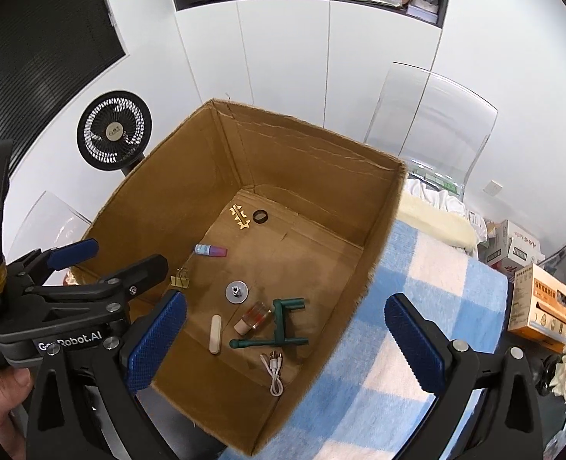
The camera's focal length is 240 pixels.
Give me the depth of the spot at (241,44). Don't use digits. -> Eighty-nine centimetres.
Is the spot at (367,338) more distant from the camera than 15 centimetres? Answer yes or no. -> Yes.
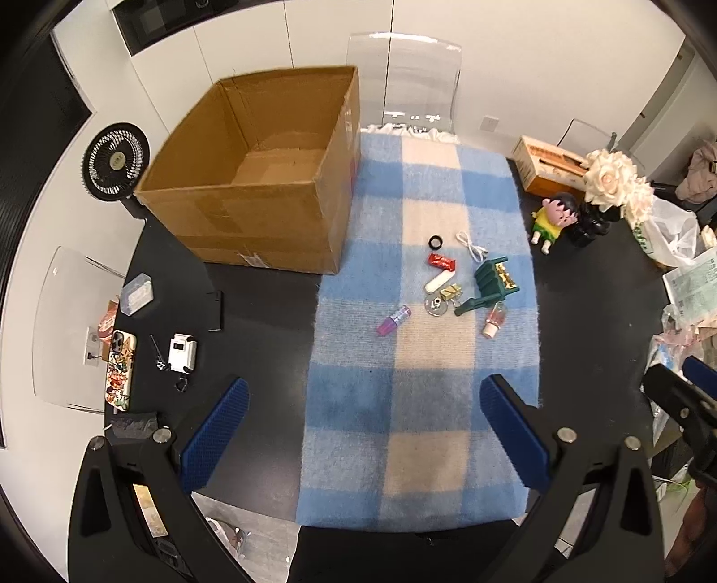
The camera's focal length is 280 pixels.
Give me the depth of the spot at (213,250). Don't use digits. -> Forty centimetres.
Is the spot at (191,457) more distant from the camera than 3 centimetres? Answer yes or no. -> Yes.
